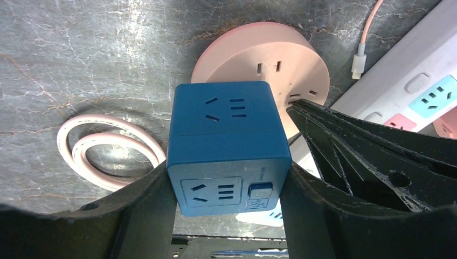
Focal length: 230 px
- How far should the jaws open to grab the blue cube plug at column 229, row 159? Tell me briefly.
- Looks like 0.056 metres.
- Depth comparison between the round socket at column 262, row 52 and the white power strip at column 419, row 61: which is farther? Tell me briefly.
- Looks like the white power strip.
